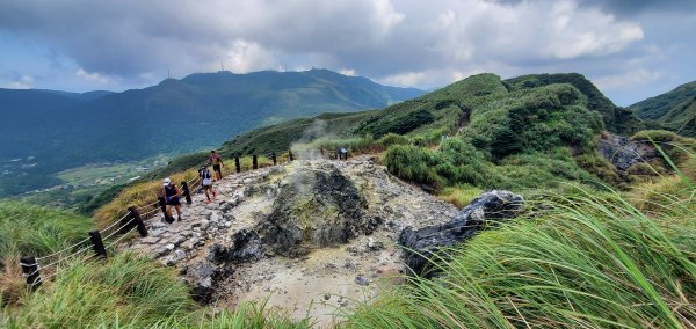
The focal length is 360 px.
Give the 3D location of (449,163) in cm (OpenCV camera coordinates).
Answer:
(534, -3, 1916)

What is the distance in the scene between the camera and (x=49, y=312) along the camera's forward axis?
3.11m

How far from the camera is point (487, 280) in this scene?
220cm

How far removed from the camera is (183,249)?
8953 mm

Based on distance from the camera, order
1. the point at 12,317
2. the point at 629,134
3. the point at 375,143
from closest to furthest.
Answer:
the point at 12,317, the point at 375,143, the point at 629,134

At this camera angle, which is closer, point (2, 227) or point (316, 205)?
point (2, 227)

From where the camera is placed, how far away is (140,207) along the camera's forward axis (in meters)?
11.2

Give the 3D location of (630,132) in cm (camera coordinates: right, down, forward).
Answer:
(4007, -453, 5162)

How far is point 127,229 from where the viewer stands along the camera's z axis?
9.62m

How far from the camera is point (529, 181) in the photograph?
840 inches

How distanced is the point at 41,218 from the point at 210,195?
5.75 metres

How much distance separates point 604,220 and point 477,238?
1.23 m

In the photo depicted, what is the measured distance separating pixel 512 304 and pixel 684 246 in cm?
87

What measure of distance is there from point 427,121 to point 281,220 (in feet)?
141

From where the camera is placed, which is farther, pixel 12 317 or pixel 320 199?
pixel 320 199

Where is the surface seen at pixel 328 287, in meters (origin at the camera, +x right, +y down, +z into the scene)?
(-0.45, 2.91, 8.56)

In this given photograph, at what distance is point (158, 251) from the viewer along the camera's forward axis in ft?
27.7

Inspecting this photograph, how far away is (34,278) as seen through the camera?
5102 mm

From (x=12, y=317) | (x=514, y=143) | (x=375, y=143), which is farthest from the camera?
(x=514, y=143)

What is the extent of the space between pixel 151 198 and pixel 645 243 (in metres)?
13.1

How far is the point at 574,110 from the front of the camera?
39906 millimetres

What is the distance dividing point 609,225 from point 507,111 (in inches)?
1514

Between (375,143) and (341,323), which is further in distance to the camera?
(375,143)
